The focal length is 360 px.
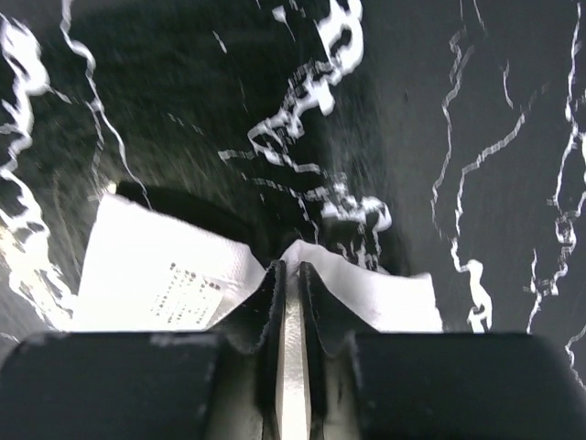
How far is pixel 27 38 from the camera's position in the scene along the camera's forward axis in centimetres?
11.4

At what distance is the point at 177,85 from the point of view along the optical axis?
125 mm

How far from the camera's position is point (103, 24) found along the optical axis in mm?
115

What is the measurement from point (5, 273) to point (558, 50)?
0.236 meters

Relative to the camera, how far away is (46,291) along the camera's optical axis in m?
0.147

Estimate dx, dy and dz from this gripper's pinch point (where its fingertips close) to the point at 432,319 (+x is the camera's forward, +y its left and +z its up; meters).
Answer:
(0.027, -0.069, -0.028)

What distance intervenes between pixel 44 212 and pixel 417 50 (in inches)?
6.03

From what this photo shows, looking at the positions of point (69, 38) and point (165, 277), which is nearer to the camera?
point (69, 38)

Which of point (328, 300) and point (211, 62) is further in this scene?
point (211, 62)

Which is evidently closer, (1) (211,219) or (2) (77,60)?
(2) (77,60)

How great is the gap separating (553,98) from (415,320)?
0.112 metres

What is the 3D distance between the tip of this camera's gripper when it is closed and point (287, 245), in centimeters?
1.2

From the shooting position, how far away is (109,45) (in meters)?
0.117

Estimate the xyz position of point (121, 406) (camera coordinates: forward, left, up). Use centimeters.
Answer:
(3.0, 1.5, -1.6)

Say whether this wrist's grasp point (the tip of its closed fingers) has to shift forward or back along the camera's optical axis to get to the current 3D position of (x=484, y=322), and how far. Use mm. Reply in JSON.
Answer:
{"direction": "forward", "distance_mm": 40}

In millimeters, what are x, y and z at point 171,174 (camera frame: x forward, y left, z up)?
(137, 48, 19)

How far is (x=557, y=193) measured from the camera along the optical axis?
6.46 inches

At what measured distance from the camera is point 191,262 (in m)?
0.143

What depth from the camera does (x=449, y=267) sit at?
0.172 metres

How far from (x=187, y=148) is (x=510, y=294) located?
0.172 m

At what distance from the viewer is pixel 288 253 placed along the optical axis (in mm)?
155

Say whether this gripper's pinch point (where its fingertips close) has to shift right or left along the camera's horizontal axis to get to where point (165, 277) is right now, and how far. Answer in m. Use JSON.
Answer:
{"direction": "left", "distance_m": 0.051}

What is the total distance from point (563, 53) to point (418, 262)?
10.2 centimetres

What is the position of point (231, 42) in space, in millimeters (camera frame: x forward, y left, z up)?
(122, 22, 62)

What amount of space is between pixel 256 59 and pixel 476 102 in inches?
3.46

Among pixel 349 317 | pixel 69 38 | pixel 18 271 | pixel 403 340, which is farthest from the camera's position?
pixel 18 271

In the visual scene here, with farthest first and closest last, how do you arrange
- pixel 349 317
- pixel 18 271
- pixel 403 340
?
pixel 18 271 → pixel 349 317 → pixel 403 340
